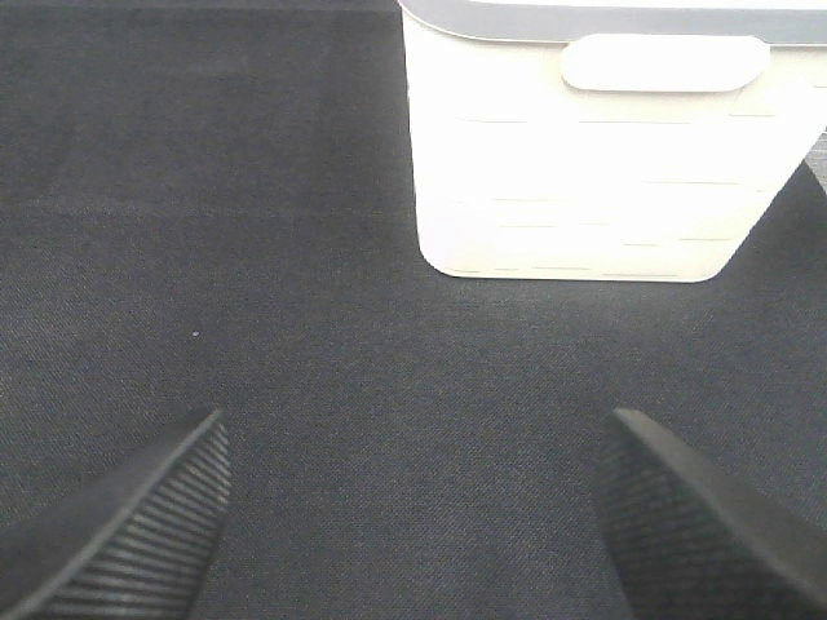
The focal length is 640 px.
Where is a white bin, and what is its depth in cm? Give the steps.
Pixel: (595, 155)
Edges: (411, 141), (816, 141)
Size in the image = 816 - 411 = 405 px
Physical size ≈ 21.0 cm
Distance = focal length · physical size / size in the image = 640 · 21.0 / 405 = 33.2 cm
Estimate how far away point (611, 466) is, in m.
0.111
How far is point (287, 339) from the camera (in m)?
0.421
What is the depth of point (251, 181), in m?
0.514
